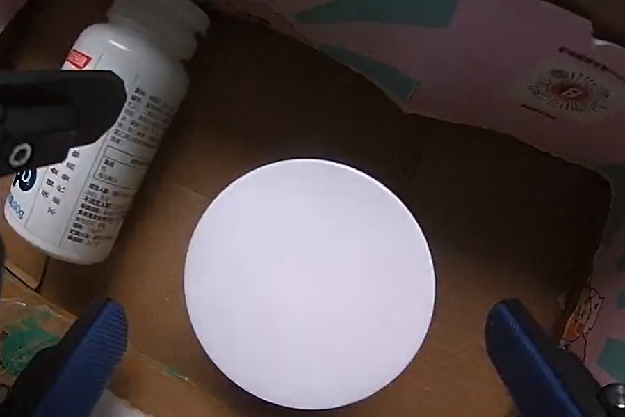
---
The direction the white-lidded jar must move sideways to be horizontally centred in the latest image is right.
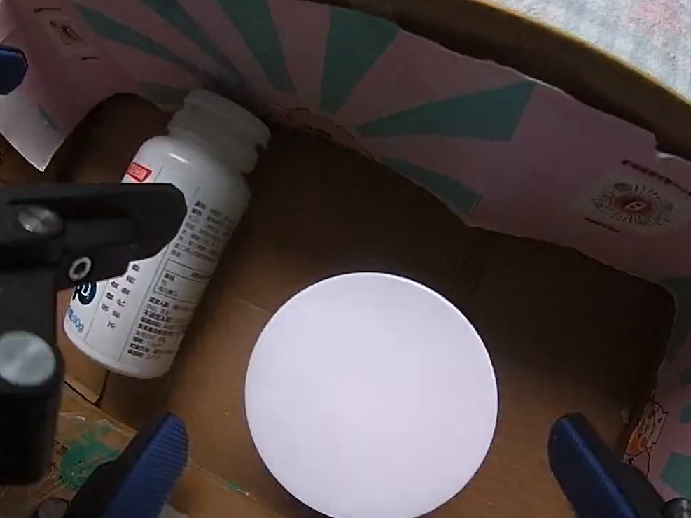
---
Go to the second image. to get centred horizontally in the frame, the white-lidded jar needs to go right.
